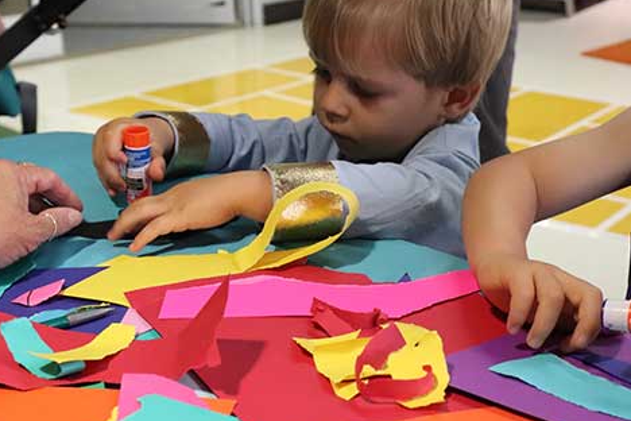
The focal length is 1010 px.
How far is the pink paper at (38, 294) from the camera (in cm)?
78.7
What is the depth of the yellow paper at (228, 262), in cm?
83.9
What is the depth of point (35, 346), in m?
0.676
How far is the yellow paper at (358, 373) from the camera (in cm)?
67.1
